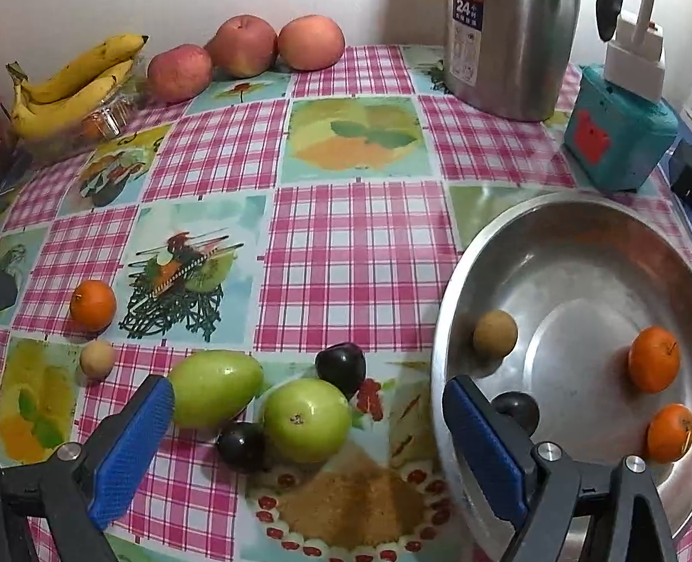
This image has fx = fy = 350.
Need depth of the oval green fruit @ (x=215, y=388) from the camera. [centimetres] A rough figure will do.
Answer:
Its depth is about 15 centimetres.
Is point (x=163, y=163) more than 57 centimetres from where the picture was taken? (Y/N)
Answer:
N.
Along the viewing direction, how far away is the table @ (x=354, y=255) in centimetres? A rough figure will do.
Answer:
Roughly 22 centimetres.
